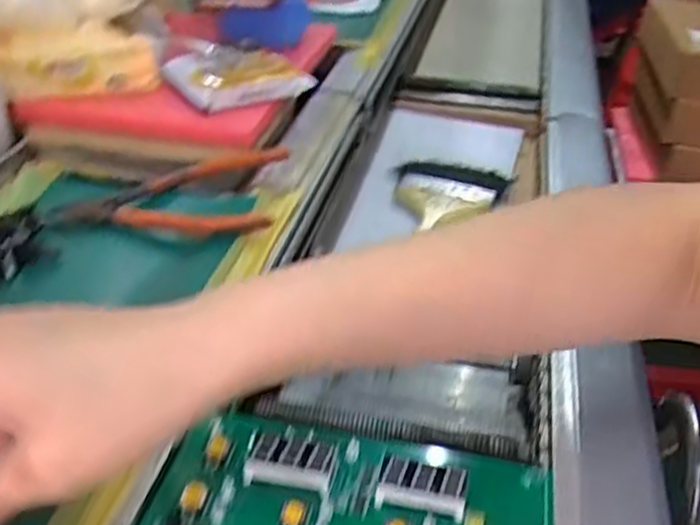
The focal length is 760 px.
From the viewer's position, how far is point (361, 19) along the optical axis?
0.971 meters

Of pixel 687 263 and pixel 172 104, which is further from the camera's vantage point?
pixel 172 104

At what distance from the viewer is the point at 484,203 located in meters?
0.747

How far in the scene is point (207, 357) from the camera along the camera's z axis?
0.263 meters

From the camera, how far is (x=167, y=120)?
610 mm

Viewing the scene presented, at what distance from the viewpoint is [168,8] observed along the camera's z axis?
0.805 metres

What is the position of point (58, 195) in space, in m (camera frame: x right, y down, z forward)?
(-0.202, -0.046, 0.535)

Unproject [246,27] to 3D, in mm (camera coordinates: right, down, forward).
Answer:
(-109, -248, 805)

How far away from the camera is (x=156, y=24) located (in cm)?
68.4

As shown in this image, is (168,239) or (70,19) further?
(70,19)

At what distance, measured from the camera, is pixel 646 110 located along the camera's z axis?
110.3 cm

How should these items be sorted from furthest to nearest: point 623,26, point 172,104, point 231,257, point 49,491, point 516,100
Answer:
point 623,26, point 516,100, point 172,104, point 231,257, point 49,491

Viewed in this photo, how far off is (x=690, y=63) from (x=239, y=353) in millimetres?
1064

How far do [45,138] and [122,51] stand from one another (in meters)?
0.092

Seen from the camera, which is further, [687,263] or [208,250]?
[208,250]

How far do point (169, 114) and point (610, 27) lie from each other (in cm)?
204.4

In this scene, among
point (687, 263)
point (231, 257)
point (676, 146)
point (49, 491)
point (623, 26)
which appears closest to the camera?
point (49, 491)

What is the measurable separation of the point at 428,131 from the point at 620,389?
2.018 ft

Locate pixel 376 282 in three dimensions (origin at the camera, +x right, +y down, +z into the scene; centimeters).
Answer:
(1.0, 0.7, 27.8)

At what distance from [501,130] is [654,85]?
0.340 metres

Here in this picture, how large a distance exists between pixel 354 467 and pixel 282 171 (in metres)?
0.284

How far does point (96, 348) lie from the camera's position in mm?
259

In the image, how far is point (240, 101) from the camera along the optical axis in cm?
62.3
